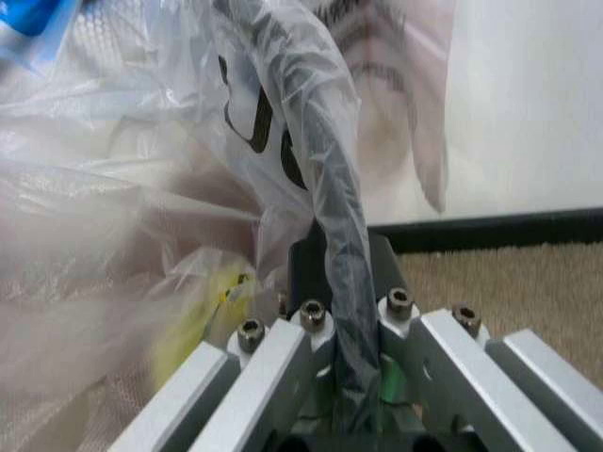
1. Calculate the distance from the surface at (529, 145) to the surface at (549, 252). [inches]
Estimated: 5.9 inches.
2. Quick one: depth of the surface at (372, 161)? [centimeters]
I'd estimate 39.8 centimeters.
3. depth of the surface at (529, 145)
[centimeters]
37.4 centimeters.
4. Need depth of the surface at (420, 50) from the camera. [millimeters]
Estimated at 223 millimeters.
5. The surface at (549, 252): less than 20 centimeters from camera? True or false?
false
